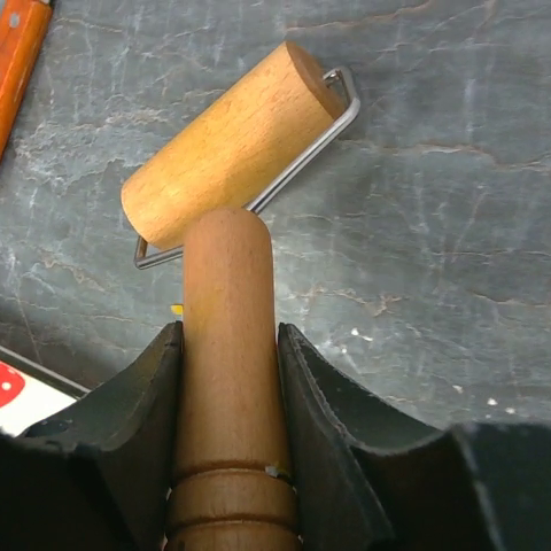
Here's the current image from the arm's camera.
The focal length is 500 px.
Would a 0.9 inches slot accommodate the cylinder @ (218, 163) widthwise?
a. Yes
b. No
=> b
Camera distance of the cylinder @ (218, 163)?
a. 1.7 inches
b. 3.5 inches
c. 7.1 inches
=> c
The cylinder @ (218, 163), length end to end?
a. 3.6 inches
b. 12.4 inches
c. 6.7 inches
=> a
